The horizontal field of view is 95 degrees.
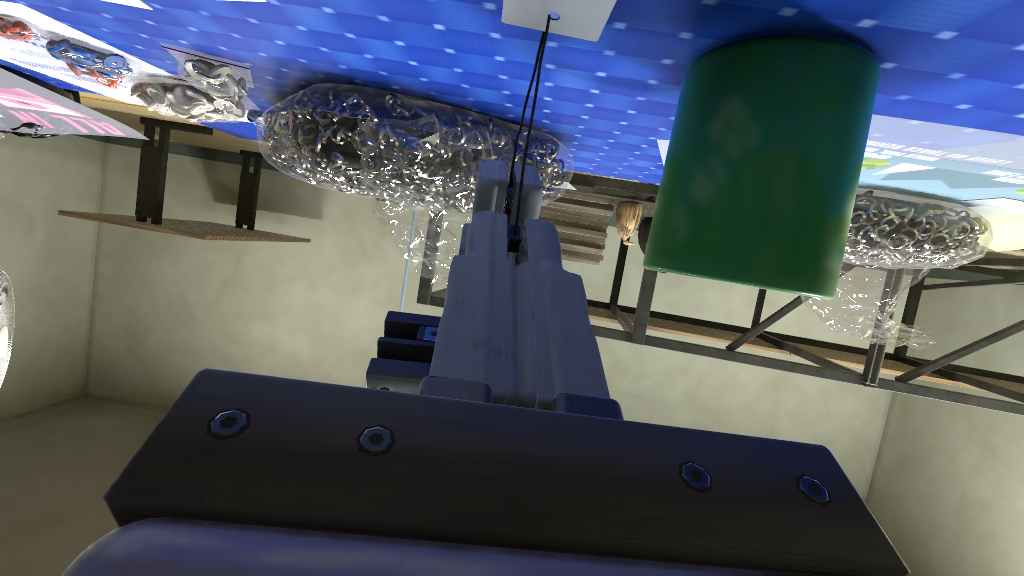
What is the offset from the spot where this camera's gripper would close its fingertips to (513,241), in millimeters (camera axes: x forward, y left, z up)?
(-10, -2, 3)

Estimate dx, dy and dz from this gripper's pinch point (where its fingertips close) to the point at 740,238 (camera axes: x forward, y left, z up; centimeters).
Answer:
(2.5, -8.8, 0.7)

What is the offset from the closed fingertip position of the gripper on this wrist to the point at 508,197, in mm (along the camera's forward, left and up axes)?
(11, 0, 20)

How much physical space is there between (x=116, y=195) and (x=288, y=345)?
2.394 metres

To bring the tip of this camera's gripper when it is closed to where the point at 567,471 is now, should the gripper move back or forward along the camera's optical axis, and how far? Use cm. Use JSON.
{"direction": "back", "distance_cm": 9.2}

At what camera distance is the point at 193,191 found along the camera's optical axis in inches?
192.49

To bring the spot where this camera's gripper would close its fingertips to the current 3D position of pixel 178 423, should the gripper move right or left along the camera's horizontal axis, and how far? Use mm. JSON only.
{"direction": "left", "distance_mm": 39}

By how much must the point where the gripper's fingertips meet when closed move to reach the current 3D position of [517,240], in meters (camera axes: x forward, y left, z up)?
(-0.010, -0.003, 0.003)

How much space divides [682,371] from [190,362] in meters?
5.223

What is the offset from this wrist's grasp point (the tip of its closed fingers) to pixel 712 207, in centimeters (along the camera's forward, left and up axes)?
(3.1, -8.0, 2.0)

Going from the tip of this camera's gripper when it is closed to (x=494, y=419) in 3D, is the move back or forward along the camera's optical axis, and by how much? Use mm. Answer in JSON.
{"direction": "back", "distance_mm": 87}

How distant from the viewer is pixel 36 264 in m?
4.423

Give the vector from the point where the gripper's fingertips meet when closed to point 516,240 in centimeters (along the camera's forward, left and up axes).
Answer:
(-1.0, -0.3, 0.3)

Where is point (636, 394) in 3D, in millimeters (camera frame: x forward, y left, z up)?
(4838, -1287, -1101)

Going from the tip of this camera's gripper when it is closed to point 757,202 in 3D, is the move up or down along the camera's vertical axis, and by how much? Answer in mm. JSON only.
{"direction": "up", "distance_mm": 21}

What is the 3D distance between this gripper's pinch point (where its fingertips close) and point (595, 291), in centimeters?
469.3

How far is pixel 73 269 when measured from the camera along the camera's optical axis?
4.789 meters

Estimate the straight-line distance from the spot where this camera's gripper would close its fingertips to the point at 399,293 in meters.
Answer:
4.862

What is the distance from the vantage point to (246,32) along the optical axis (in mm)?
271

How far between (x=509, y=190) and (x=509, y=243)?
32 mm
